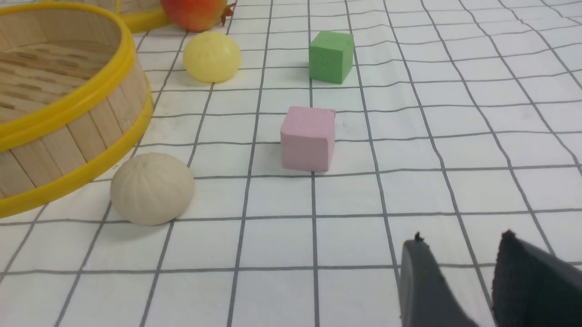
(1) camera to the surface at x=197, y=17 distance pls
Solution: ~46.1 cm.
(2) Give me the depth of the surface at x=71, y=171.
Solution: ~29.6 cm.
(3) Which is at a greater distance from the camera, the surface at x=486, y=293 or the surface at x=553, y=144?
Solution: The surface at x=553, y=144.
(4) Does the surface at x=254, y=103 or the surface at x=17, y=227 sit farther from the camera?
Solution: The surface at x=254, y=103.
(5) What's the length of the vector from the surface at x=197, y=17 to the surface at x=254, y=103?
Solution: ~15.7 cm.
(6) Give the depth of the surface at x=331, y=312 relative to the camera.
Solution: ~22.5 cm.
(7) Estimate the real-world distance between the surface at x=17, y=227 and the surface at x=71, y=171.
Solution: ~4.9 cm.
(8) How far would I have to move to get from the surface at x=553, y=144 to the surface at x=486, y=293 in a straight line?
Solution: ~15.2 cm.
